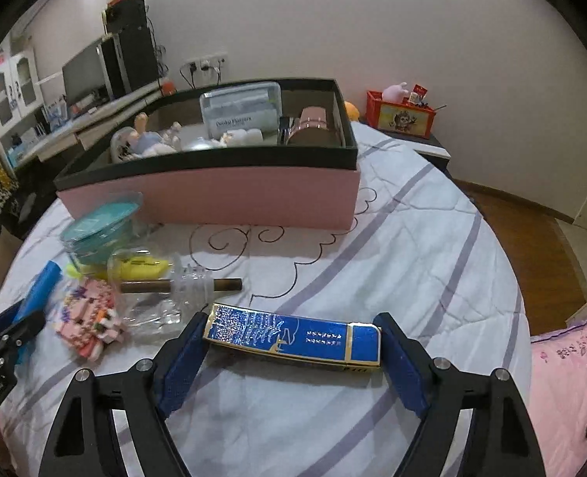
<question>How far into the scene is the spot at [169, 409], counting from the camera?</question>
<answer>5.6 cm</answer>
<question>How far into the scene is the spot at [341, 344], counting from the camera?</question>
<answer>9.2 cm</answer>
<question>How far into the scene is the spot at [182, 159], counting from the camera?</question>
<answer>12.9 cm</answer>
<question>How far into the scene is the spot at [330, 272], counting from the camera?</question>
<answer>13.4 cm</answer>
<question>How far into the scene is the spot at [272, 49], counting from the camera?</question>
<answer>94.3 cm</answer>
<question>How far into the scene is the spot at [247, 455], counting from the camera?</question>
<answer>7.0 cm</answer>
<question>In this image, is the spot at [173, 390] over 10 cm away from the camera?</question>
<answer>No</answer>
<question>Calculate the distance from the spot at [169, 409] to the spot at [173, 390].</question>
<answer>0.7 cm</answer>
